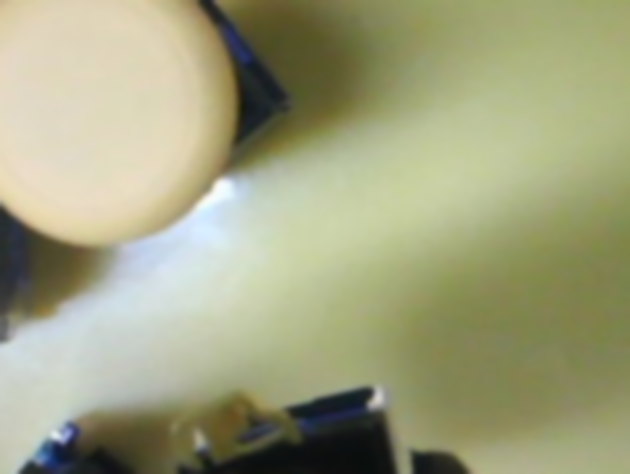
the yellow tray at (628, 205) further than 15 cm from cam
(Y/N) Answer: Y
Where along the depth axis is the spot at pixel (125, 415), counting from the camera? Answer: 22.2 cm
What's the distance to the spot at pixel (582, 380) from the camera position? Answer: 21.7 cm
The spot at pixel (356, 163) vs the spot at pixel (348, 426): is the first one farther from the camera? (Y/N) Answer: Y
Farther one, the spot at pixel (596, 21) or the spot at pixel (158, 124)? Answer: the spot at pixel (596, 21)
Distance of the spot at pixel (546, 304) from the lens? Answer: 21.5 cm
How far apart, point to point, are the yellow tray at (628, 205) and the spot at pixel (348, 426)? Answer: 11.6 cm
